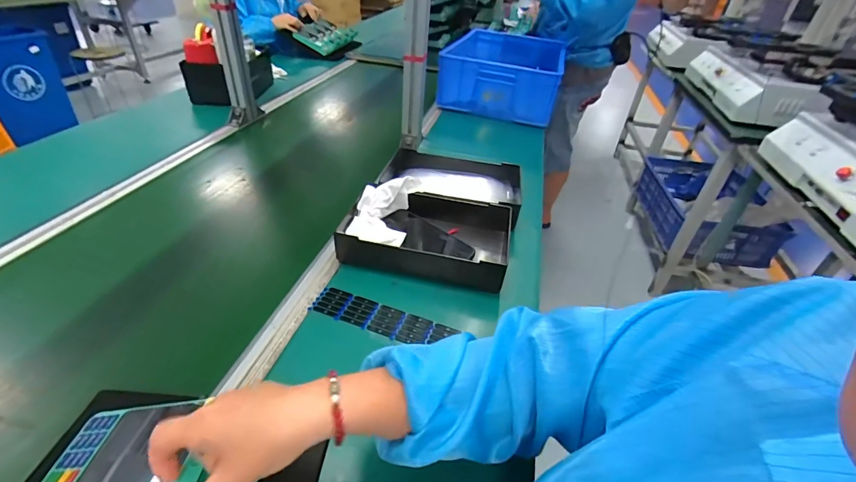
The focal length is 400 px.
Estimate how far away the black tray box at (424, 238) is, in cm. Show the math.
Edge pixels: (334, 233), (508, 264)
Real size: about 28.2 cm
Size in pixels = sqrt((508 - 334)^2 + (264 - 233)^2) = 177 px
Depth = focal length * real size / size in pixels = 400 * 28.2 / 177 = 63.7 cm
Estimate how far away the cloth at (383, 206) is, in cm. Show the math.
Edge pixels: (402, 176), (379, 243)
Real size: about 11.7 cm
Size in pixels = sqrt((402 - 379)^2 + (243 - 176)^2) = 71 px
Depth = focal length * real size / size in pixels = 400 * 11.7 / 71 = 65.9 cm
